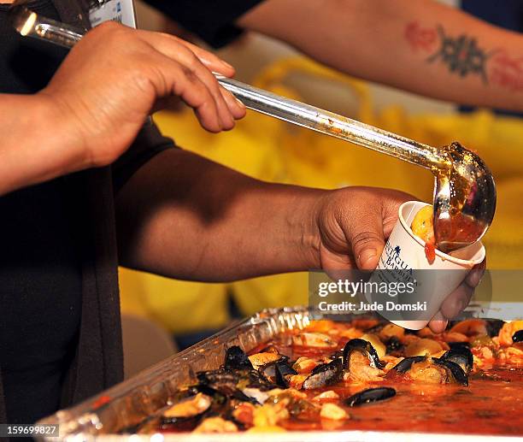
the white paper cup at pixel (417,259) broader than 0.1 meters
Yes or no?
no
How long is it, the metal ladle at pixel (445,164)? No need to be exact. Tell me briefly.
0.35 meters or so.
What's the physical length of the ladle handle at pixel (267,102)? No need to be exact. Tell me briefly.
Maybe 0.30 meters.
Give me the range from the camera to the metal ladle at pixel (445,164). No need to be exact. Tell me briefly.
About 0.89 meters from the camera.
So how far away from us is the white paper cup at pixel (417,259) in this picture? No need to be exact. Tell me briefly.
It's roughly 0.86 meters from the lens.
